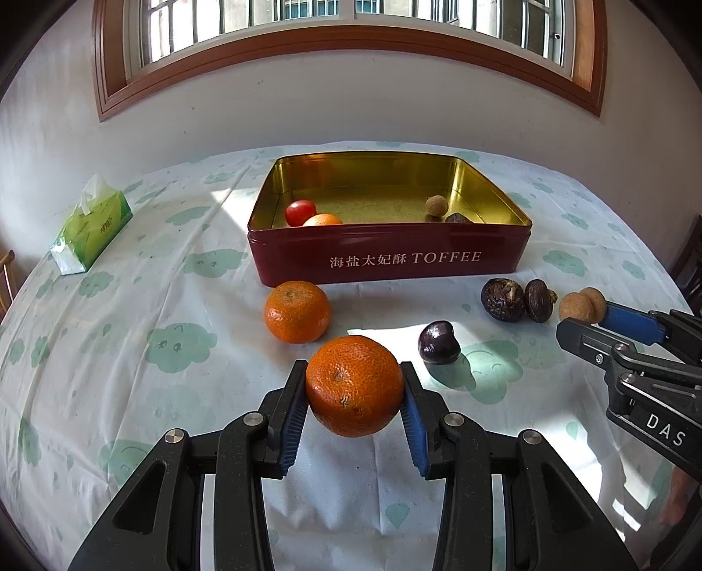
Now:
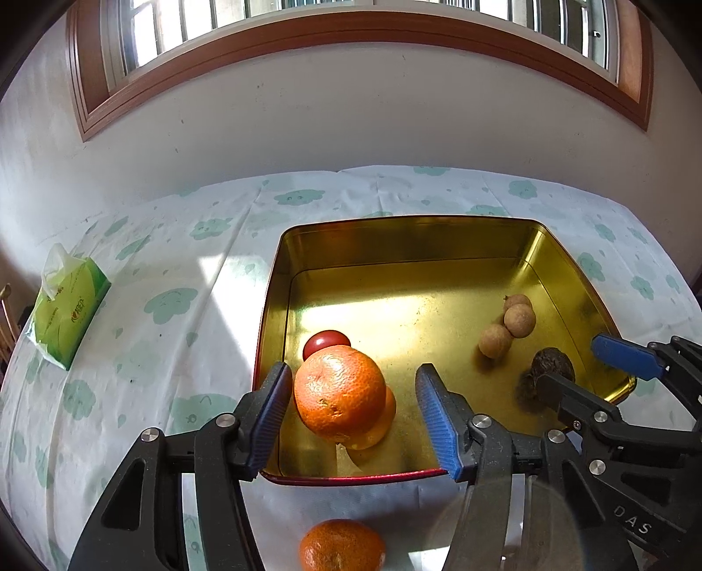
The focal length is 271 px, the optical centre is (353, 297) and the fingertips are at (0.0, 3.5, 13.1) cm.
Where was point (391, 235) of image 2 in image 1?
[355, 165]
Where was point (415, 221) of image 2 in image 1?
[371, 154]
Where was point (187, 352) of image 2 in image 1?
[201, 233]
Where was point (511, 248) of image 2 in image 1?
[442, 179]
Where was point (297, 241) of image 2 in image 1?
[285, 168]
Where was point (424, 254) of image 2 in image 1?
[377, 180]
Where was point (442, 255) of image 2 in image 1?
[390, 181]
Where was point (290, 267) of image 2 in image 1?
[279, 187]
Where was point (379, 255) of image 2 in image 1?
[346, 180]
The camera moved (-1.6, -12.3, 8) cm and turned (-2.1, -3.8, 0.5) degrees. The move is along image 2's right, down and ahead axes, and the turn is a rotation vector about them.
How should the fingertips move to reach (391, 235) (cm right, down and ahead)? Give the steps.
In image 1: (355, 165)
Lens distortion: too large to triangulate
Depth ≈ 21.7 cm
Right of the camera ≈ 3.2 cm
Down from the camera ≈ -5.1 cm
From the fingertips = (right, down, depth) − fingertips = (3.2, -5.1, 21.7) − (0.0, 3.5, 13.1) = (3.2, -8.6, 8.6) cm
Would the fingertips close on that exact spot? no
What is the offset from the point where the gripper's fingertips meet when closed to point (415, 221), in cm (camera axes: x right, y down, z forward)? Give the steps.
In image 1: (371, 154)
Lens distortion: too large to triangulate
Depth ≈ 20.8 cm
Right of the camera ≈ 5.0 cm
Down from the camera ≈ -6.1 cm
From the fingertips = (right, down, depth) − fingertips = (5.0, -6.1, 20.8) − (0.0, 3.5, 13.1) = (5.0, -9.6, 7.7) cm
Would the fingertips close on that exact spot? no
